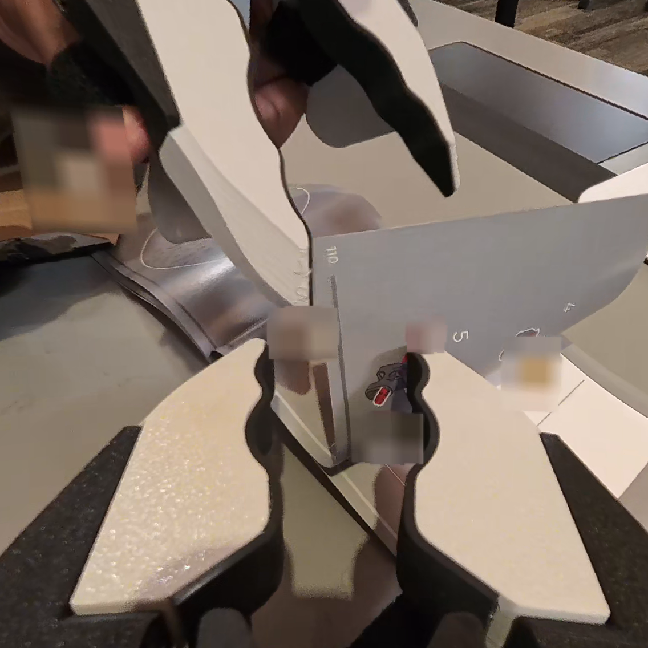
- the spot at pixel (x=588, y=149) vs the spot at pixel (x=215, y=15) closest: spot at pixel (x=215, y=15)
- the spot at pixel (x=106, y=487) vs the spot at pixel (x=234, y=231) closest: spot at pixel (x=106, y=487)
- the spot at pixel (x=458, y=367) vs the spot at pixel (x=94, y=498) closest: spot at pixel (x=94, y=498)
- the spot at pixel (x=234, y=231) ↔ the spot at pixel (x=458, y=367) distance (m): 0.07
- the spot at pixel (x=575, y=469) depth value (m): 0.08
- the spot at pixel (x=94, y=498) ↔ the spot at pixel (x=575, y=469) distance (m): 0.09
